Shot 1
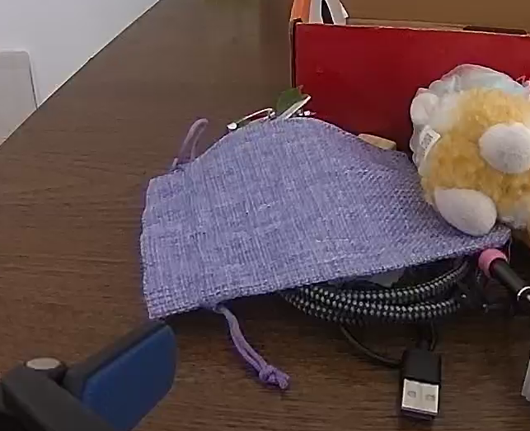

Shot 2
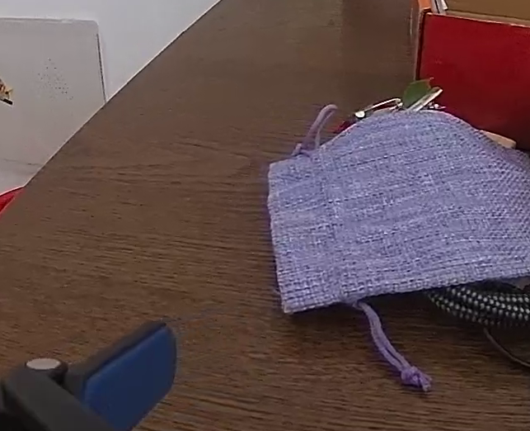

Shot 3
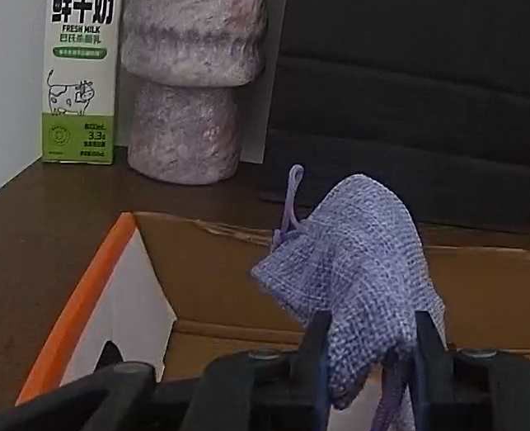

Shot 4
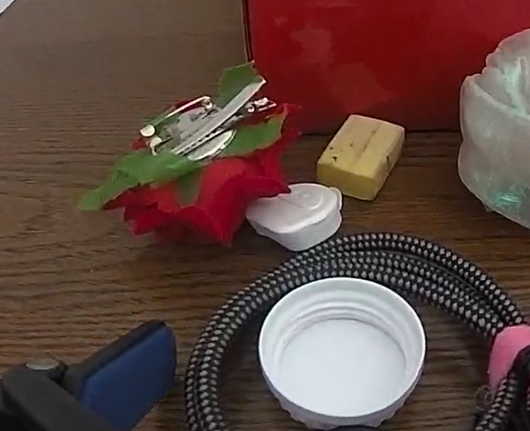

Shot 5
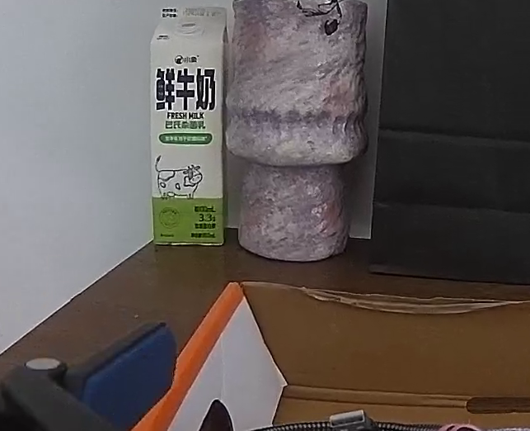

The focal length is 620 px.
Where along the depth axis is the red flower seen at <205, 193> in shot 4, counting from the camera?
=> Depth: 175 millimetres.
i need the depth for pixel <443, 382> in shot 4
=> About 156 millimetres.
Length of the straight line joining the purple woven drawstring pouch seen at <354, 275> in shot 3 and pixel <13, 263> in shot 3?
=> Approximately 320 millimetres.
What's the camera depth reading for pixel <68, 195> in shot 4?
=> I'd estimate 226 millimetres.
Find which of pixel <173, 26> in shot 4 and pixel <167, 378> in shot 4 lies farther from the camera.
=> Probably pixel <173, 26> in shot 4.
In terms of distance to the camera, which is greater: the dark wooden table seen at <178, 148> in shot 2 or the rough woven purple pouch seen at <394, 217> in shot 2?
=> I'd go with the dark wooden table.
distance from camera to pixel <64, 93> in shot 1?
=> Looks like 426 millimetres.
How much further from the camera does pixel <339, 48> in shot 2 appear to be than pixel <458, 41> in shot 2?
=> Just about 158 millimetres.
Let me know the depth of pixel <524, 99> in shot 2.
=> The camera is 293 millimetres from pixel <524, 99> in shot 2.
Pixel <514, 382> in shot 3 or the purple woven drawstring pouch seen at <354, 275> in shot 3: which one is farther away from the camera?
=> the purple woven drawstring pouch seen at <354, 275> in shot 3
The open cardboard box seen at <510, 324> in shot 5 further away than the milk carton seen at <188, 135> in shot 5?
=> no
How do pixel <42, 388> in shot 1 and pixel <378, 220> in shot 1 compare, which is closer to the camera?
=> Pixel <42, 388> in shot 1 is nearer the lens.
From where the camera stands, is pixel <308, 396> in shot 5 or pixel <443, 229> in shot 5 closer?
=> Should be pixel <308, 396> in shot 5.
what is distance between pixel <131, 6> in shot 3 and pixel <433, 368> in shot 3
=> They're about 486 millimetres apart.
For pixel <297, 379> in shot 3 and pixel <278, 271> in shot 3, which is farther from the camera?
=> Pixel <278, 271> in shot 3, I'd say.
